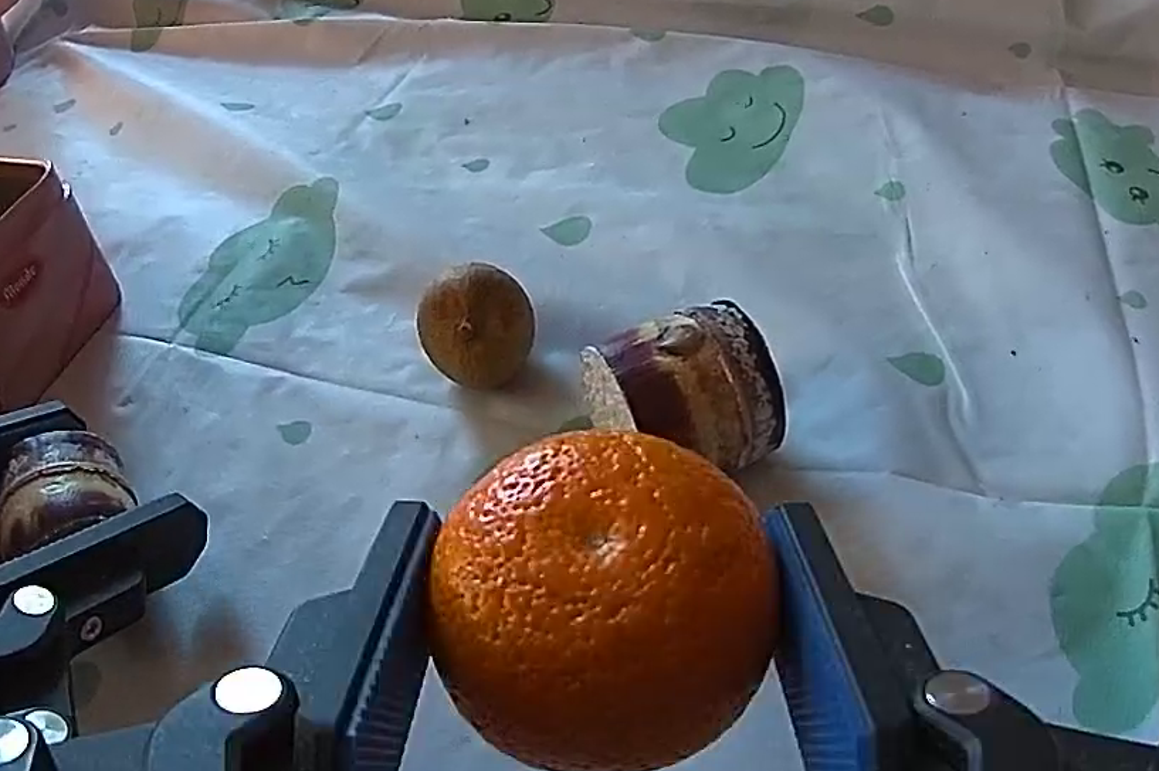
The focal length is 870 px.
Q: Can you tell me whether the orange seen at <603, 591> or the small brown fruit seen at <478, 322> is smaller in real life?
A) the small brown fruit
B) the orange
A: A)
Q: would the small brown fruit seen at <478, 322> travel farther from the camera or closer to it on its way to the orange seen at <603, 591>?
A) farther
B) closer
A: B)
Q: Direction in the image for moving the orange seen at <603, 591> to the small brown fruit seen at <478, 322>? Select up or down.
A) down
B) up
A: B)
